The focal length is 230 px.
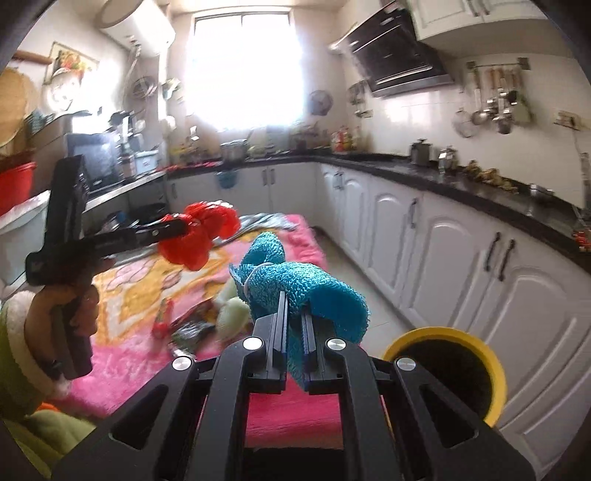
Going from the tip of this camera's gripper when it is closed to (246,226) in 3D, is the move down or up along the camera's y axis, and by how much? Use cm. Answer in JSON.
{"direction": "up", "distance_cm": 9.6}

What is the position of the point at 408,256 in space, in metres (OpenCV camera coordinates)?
(0.508, 0.058, 0.907)

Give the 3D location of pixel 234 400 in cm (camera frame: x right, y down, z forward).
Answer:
(-1.6, 4.4, 5.1)

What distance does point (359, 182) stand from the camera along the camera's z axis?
48.94 inches

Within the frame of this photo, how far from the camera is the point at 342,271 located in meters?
1.52

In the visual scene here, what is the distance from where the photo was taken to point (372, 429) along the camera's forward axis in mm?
40

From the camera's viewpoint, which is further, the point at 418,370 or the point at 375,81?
the point at 375,81

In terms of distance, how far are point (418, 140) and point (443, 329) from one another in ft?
4.21

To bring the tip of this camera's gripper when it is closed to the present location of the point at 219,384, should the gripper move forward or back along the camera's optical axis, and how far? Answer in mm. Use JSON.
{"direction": "back", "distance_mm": 73}

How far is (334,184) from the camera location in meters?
1.58

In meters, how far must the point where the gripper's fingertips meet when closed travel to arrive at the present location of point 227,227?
0.17

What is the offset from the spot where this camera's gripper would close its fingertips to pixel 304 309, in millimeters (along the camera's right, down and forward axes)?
(4, -6, -26)

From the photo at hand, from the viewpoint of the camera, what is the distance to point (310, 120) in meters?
2.16

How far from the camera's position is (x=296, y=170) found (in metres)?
1.84

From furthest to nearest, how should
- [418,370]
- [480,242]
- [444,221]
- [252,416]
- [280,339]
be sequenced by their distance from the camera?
[444,221], [480,242], [252,416], [280,339], [418,370]

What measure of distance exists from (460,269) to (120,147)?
1670 mm

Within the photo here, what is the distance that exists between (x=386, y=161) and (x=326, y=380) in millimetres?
1495

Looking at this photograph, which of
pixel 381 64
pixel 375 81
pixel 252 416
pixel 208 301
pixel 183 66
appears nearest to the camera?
pixel 252 416

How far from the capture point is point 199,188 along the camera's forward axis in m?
1.69

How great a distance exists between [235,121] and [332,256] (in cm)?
162.6

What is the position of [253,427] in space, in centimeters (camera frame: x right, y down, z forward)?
(-4.9, 22.3, 20.5)

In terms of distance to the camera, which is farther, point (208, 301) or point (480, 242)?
point (480, 242)

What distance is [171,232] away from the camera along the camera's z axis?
205 millimetres

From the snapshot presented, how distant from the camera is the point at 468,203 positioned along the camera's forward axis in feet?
1.76

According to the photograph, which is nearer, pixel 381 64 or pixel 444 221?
pixel 444 221

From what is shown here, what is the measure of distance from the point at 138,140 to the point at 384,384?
191.4cm

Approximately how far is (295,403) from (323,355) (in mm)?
232
